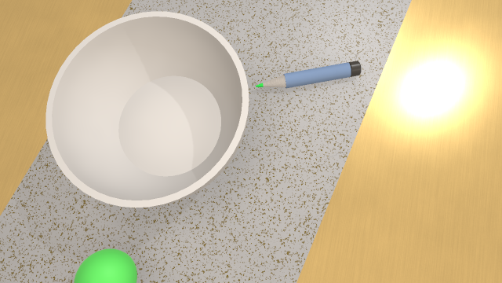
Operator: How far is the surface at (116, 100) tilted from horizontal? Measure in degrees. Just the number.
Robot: 50
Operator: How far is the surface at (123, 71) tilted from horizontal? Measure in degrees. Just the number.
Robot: 58
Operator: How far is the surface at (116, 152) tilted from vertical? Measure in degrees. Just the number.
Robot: 41
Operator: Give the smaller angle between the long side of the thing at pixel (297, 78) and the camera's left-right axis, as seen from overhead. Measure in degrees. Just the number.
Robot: 9
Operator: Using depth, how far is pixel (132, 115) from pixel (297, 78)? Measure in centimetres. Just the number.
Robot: 13.8
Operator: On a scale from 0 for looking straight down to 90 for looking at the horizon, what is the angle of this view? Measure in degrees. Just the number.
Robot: 15
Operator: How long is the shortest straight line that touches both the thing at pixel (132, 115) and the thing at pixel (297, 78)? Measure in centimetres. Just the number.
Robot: 2.3
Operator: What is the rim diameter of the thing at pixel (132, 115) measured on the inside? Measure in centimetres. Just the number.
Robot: 12.8
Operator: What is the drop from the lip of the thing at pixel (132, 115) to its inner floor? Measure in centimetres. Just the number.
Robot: 5.0
